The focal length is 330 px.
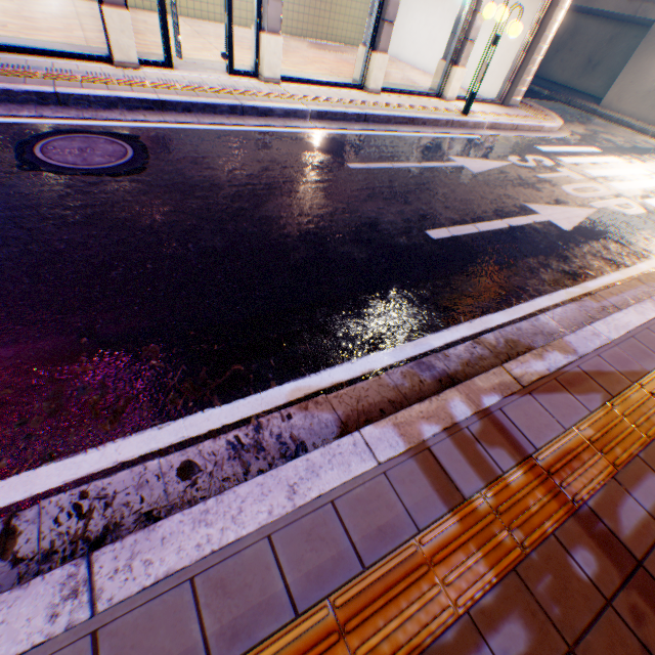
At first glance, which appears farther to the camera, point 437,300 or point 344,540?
point 437,300

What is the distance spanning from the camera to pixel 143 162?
4.24 m

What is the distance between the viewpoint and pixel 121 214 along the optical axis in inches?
133

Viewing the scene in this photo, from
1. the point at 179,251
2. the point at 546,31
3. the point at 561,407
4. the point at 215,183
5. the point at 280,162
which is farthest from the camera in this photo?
the point at 546,31

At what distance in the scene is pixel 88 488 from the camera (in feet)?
5.58

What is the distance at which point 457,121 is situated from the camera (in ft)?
28.0

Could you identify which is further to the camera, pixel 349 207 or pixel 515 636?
pixel 349 207

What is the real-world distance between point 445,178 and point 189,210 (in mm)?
4539

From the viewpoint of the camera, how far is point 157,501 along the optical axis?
171 centimetres

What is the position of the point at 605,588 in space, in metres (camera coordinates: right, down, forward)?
(1.40, 1.32, 1.65)

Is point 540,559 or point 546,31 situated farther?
point 546,31

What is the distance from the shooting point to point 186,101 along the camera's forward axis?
18.1 ft

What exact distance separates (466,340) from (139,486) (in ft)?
8.98

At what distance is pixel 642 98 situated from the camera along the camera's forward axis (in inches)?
607

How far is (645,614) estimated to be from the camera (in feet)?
5.26

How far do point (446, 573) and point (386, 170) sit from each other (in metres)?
5.67

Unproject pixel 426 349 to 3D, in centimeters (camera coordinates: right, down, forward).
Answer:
(87, 19, 287)

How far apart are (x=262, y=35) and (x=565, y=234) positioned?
281 inches

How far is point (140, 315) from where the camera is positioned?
254 centimetres

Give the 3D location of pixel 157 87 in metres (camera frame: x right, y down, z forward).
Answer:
(-2.97, -4.18, 5.70)

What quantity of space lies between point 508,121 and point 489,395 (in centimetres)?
1068

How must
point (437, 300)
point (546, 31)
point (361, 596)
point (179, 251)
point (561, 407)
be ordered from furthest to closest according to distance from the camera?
point (546, 31) → point (437, 300) → point (179, 251) → point (561, 407) → point (361, 596)

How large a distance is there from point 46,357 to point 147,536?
57.8 inches
